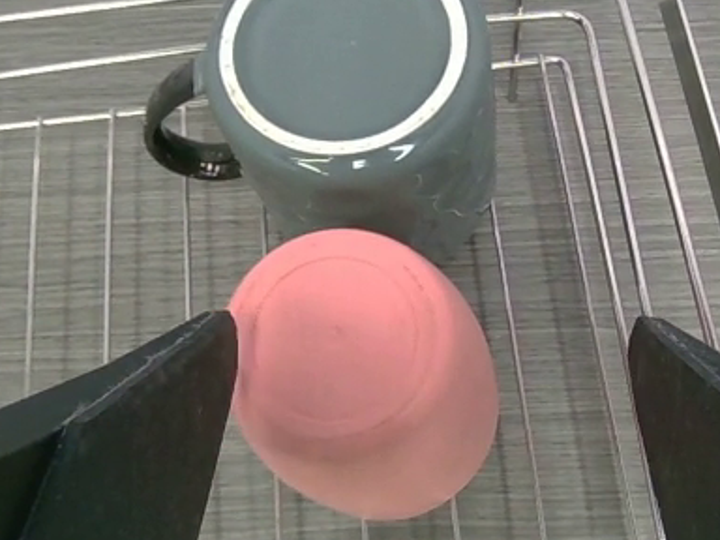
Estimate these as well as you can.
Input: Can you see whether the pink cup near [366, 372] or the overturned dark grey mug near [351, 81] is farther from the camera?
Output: The overturned dark grey mug.
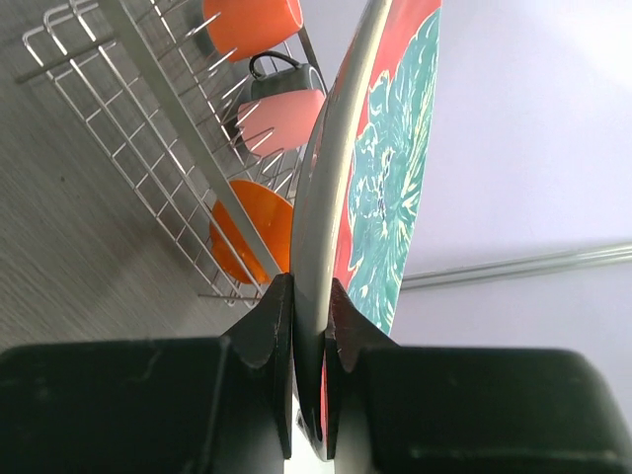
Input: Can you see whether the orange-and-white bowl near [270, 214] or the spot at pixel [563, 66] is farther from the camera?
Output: The spot at pixel [563, 66].
